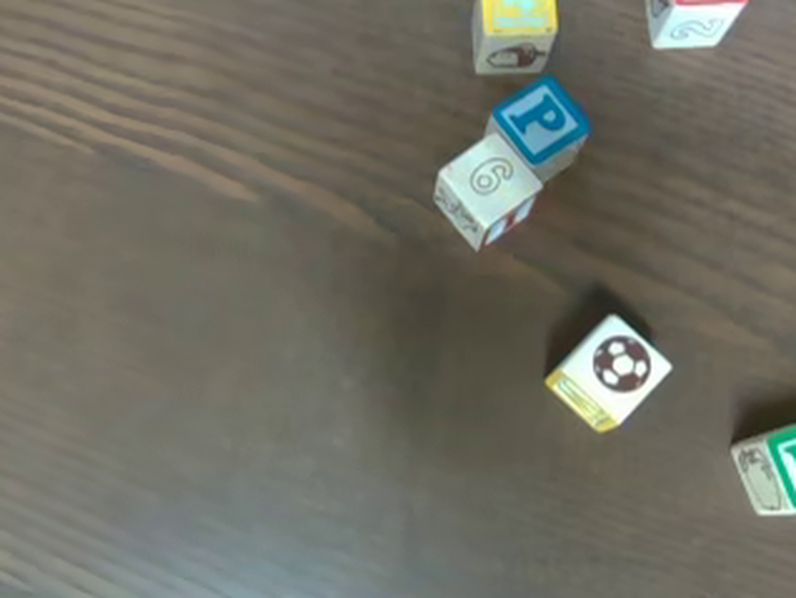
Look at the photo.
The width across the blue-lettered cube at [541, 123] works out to 0.034 m.
